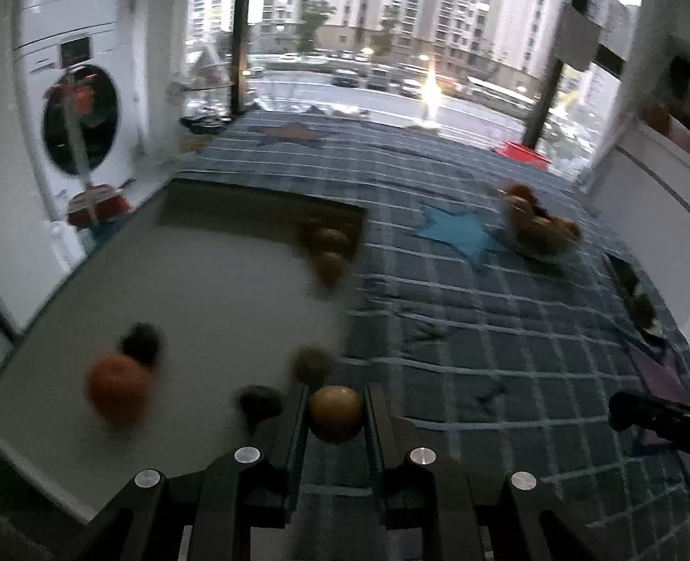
(1) How far is pixel (591, 471) from me, looking through this camera? [inches]
Solution: 6.3
(2) How far is the white tray seen at (204, 284) from me, looking through this camera? [inches]
Solution: 9.4
(3) How far is the small round brown fruit seen at (336, 413) from me, looking through this camera? [inches]
Solution: 4.0
(4) How far is pixel (292, 202) from me, looking through this camera? [inches]
Solution: 11.6
(5) How far is pixel (99, 398) from me, looking through this camera? [inches]
Solution: 4.9
(6) How far is the red box seen at (523, 151) from me, looking through this camera? [inches]
Solution: 58.9
(7) What's the distance from my viewpoint to pixel (112, 320)? [inches]
Solution: 7.8
(8) Can you estimate how far the small round brown fruit seen at (336, 413) is from the white tray seen at (204, 284)? [inches]
Solution: 7.0
